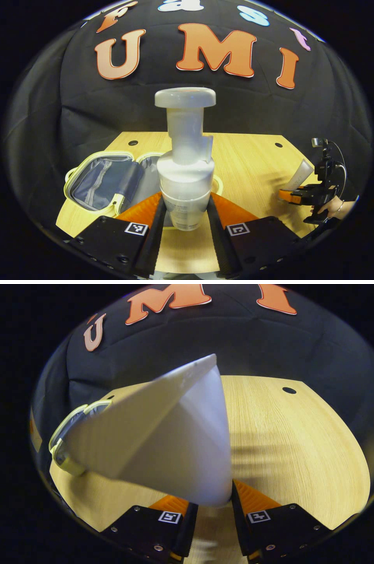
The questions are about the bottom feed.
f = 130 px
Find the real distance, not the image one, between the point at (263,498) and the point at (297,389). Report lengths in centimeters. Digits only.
49.3
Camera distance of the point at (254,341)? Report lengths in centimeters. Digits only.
31.6
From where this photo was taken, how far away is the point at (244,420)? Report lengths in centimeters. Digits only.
26.6
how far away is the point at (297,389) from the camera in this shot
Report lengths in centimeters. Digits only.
32.8
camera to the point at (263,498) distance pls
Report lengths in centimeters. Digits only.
8.0
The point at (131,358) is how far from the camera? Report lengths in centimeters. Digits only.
48.0
